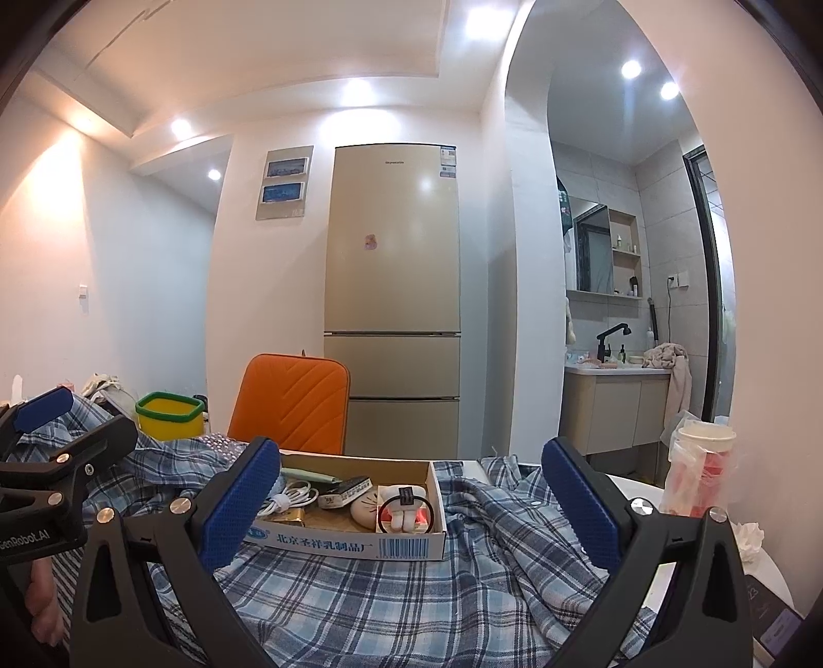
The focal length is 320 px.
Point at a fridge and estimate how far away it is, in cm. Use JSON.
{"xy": [392, 251], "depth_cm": 117.0}
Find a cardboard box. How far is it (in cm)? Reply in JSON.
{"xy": [329, 532], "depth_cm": 26.4}
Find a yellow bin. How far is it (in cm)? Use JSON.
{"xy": [167, 416], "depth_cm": 42.0}
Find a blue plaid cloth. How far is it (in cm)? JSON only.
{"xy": [515, 580], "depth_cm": 22.9}
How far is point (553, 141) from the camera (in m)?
1.676
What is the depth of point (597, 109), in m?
1.244
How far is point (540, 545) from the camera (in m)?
0.245
